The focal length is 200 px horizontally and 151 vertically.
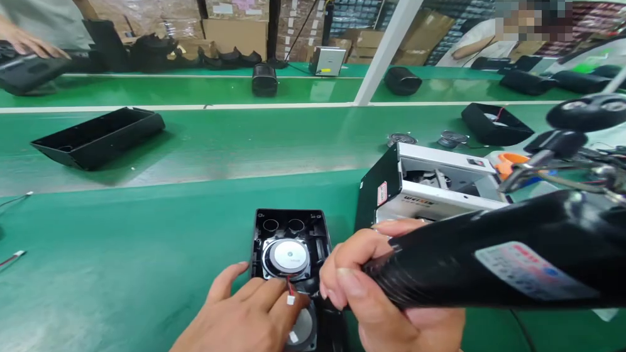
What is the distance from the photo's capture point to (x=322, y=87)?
3.512 ft

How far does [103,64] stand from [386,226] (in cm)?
122.6

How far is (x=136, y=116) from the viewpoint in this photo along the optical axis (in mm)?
404

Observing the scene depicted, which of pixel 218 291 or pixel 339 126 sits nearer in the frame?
pixel 218 291

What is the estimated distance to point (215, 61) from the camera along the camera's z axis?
91.3 cm

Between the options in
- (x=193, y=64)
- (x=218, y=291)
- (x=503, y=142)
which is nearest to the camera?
(x=218, y=291)

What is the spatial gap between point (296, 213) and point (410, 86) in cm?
90.8

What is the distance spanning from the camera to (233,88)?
3.200 feet

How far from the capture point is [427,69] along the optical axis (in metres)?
1.57

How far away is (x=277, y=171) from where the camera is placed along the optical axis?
1.367ft

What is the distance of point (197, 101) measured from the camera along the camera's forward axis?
37.00 inches

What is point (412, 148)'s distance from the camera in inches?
12.21

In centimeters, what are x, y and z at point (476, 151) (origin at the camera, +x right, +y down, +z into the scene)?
(43.3, -9.1, 61.2)

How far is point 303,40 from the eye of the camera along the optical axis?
266.6cm

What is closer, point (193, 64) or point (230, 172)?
point (230, 172)

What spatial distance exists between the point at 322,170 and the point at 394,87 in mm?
740

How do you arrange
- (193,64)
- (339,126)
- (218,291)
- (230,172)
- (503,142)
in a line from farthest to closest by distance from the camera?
(193,64) > (503,142) > (339,126) > (230,172) > (218,291)

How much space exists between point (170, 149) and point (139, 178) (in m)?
0.12

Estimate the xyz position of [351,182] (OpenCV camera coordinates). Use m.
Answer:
(0.078, 0.018, 0.436)

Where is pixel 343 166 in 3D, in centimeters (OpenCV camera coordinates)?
(6.7, -3.0, 47.1)

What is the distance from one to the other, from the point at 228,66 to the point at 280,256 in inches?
45.00

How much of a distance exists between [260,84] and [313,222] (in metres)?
0.68
